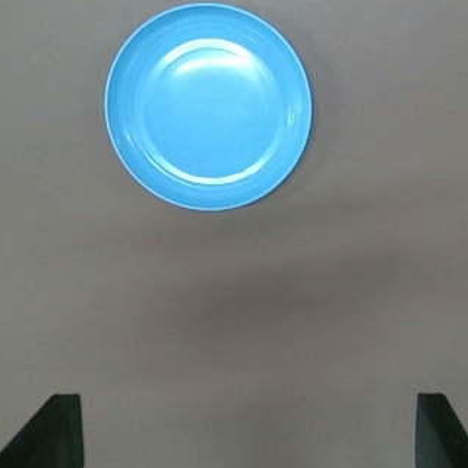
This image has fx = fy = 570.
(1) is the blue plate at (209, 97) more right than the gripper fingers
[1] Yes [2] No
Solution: 2
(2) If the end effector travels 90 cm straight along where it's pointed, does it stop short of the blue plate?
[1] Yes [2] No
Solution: 2
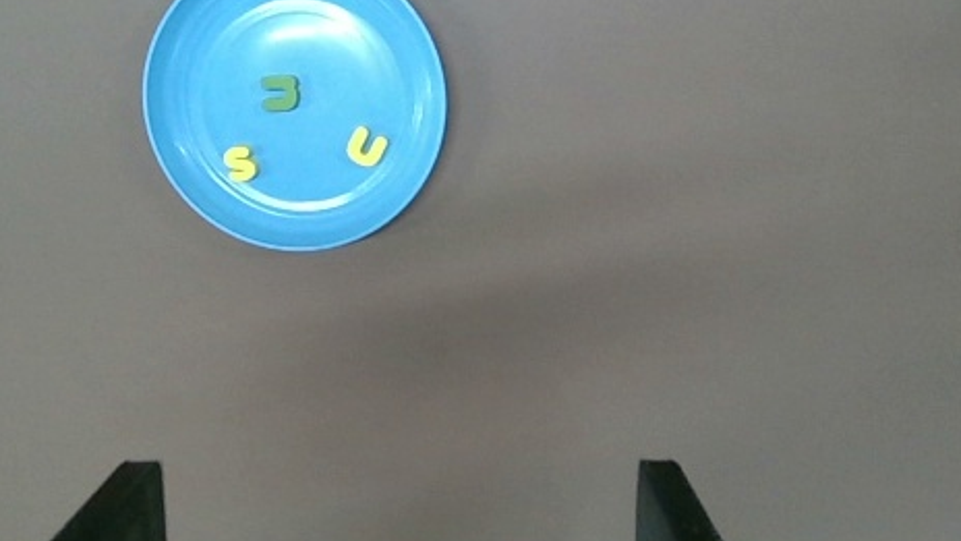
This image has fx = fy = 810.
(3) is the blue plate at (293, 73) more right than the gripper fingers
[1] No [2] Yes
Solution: 1
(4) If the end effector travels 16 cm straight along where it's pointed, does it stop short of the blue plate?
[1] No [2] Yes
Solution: 2
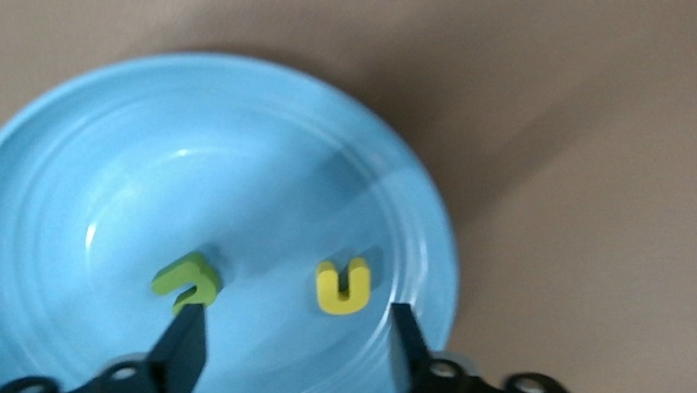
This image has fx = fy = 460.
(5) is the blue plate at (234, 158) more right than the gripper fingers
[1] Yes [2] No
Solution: 2
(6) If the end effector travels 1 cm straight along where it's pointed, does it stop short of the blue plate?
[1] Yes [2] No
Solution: 1
